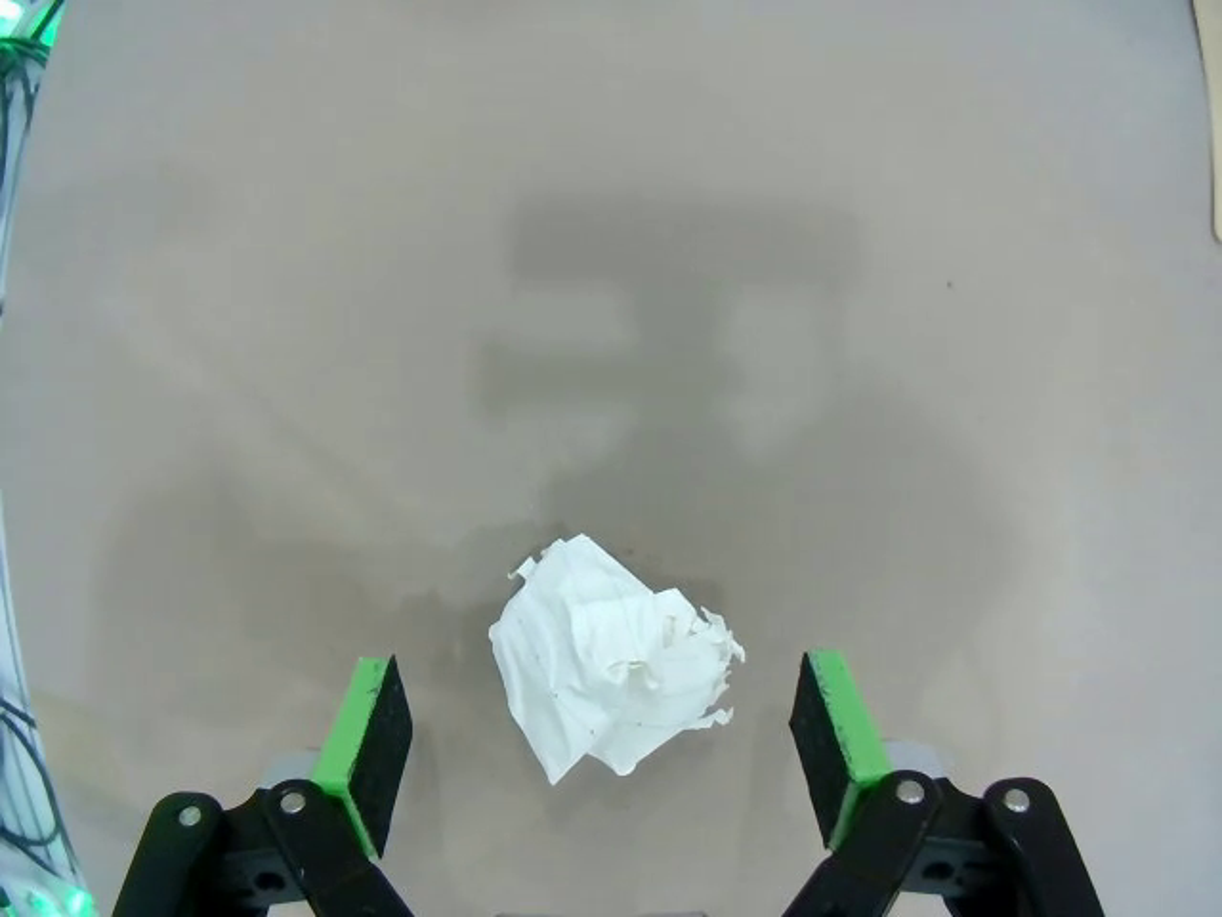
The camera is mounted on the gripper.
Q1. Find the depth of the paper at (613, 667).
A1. approximately 13.3 cm

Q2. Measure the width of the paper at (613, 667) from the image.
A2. approximately 4.3 cm

